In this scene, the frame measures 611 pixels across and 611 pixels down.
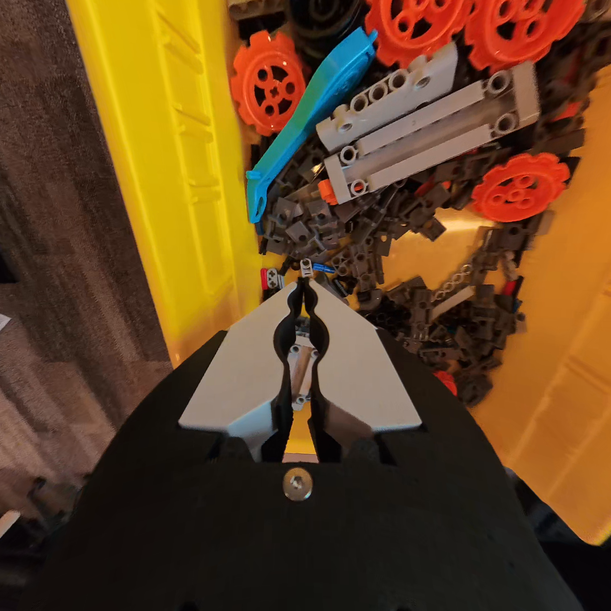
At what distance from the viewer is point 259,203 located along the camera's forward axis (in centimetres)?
15.9

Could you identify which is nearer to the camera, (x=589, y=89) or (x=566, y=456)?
(x=589, y=89)

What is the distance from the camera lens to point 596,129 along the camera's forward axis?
132 mm

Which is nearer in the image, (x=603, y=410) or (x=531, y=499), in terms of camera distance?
(x=603, y=410)

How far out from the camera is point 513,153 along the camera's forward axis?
0.14 metres

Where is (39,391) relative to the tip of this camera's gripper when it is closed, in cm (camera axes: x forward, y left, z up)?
(114.7, 134.8, -45.3)

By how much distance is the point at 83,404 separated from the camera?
132.1cm

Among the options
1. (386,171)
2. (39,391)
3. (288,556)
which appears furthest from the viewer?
(39,391)

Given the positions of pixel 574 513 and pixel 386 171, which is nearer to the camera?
pixel 386 171

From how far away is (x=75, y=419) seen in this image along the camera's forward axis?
4.525 ft

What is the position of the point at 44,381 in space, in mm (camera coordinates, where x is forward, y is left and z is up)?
(1263, 1287, -372)

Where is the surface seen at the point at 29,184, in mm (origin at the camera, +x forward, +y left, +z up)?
(858, 924, 405)

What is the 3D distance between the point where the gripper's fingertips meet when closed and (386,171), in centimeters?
7.0

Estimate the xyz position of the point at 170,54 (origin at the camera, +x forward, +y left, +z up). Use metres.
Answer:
(0.084, 0.044, 0.083)

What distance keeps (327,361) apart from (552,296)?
16.4 cm

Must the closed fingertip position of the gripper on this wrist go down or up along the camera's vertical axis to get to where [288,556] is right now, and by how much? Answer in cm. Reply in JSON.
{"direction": "down", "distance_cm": 5.5}

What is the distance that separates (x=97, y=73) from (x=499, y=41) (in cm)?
14.4

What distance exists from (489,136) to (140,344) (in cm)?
131.6

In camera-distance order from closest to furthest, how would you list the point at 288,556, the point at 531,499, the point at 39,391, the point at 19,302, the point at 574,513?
the point at 288,556
the point at 574,513
the point at 531,499
the point at 19,302
the point at 39,391

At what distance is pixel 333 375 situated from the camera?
0.08 metres

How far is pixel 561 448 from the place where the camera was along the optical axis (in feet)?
0.51

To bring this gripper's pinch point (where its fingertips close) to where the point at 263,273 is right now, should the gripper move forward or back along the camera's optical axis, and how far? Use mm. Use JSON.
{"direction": "forward", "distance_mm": 34}

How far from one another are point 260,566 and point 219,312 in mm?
102

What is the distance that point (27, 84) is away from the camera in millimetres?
736

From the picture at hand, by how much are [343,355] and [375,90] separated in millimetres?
109

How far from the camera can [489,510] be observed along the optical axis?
5.0 centimetres

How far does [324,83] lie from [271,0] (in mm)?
50
